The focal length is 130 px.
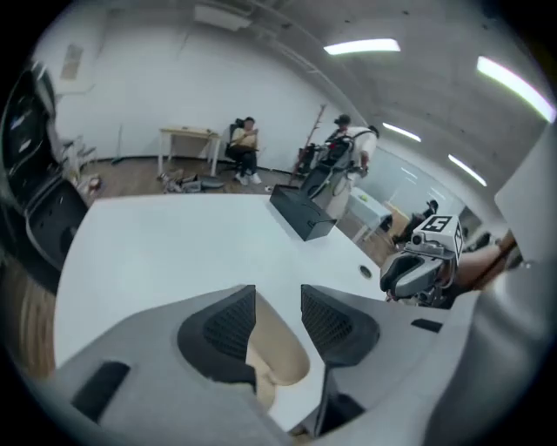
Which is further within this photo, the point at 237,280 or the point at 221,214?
the point at 221,214

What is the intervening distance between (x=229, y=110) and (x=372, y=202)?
3.174 meters

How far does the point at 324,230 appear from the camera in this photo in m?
0.460

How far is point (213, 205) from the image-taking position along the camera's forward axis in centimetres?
41.9

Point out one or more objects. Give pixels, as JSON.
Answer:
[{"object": "case", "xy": [276, 353]}]

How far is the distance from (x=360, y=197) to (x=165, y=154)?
11.979 feet

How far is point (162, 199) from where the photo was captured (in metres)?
0.341

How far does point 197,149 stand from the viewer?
242.1 cm

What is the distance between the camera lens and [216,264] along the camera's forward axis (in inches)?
10.59

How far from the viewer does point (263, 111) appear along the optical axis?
2.475 m

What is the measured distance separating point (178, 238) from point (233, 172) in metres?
2.652

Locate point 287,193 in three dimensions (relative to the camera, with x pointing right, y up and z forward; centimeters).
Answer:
(3.7, 10.7, 50.4)

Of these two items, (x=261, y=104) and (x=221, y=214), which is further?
(x=261, y=104)

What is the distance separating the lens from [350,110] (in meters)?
3.117

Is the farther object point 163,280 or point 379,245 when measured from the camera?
point 379,245

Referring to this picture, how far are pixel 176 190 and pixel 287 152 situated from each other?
299.9cm

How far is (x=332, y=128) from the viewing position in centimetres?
346.1

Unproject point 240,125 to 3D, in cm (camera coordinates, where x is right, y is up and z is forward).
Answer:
(-76.4, 197.2, 229.0)
